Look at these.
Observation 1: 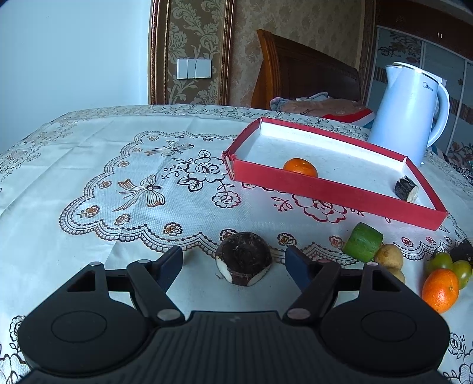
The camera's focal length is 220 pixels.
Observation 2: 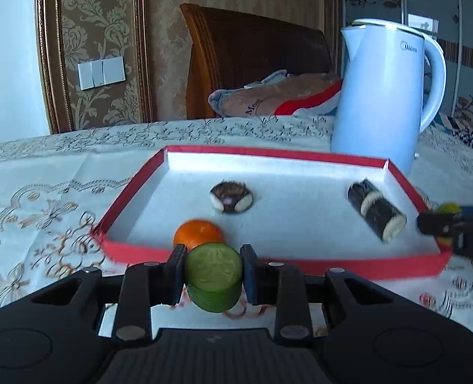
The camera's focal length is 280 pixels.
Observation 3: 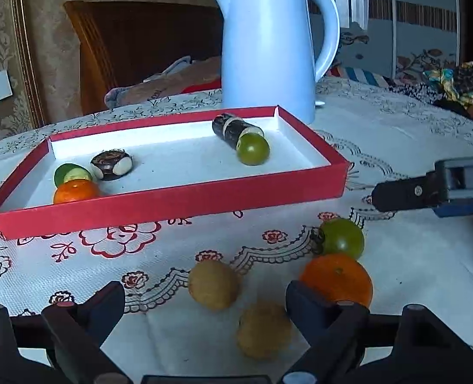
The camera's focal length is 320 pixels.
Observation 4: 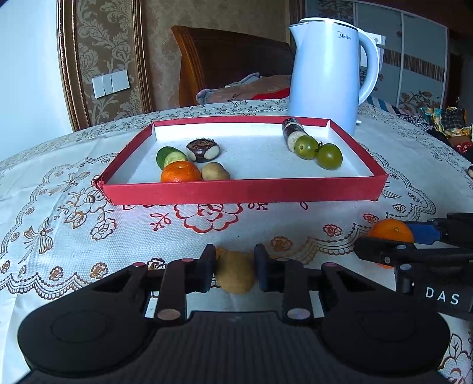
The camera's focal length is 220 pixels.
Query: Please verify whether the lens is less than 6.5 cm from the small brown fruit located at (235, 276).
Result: no
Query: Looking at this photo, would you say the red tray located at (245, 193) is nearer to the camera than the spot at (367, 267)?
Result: no
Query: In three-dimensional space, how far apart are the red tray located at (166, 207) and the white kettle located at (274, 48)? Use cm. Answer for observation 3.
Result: The red tray located at (166, 207) and the white kettle located at (274, 48) are 29.4 cm apart.
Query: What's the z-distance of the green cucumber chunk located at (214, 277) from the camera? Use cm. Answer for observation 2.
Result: The green cucumber chunk located at (214, 277) sits 12.5 cm from the camera.
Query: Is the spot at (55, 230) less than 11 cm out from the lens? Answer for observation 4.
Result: no
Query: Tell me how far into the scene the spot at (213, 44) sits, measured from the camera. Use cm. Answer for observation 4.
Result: Relative to the camera, the spot at (213, 44) sits at a depth of 111.2 cm.
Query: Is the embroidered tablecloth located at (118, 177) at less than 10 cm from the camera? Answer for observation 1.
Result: no
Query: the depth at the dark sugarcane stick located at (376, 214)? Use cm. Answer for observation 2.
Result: The image puts the dark sugarcane stick located at (376, 214) at a depth of 25.9 cm.
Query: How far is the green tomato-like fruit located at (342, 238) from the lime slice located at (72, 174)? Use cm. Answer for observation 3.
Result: The vector from the green tomato-like fruit located at (342, 238) to the lime slice located at (72, 174) has a length of 23.9 cm.
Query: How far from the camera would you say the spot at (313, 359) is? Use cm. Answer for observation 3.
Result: In camera coordinates, the spot at (313, 359) has a depth of 6.7 cm.
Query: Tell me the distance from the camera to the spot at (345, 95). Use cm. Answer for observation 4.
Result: From the lens, the spot at (345, 95) is about 34.5 cm away.
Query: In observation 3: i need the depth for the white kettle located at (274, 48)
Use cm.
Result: The camera is separated from the white kettle located at (274, 48) by 41.9 cm.
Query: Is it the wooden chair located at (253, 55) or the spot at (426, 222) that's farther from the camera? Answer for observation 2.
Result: Comparing how far the wooden chair located at (253, 55) and the spot at (426, 222) are from the camera, the farther is the wooden chair located at (253, 55).
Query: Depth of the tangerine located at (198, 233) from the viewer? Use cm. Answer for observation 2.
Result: The image puts the tangerine located at (198, 233) at a depth of 21.9 cm.
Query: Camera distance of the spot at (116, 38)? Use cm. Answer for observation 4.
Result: The distance from the camera to the spot at (116, 38) is 65.7 cm.
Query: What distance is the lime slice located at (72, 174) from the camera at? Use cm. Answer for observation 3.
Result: In camera coordinates, the lime slice located at (72, 174) has a depth of 27.4 cm.
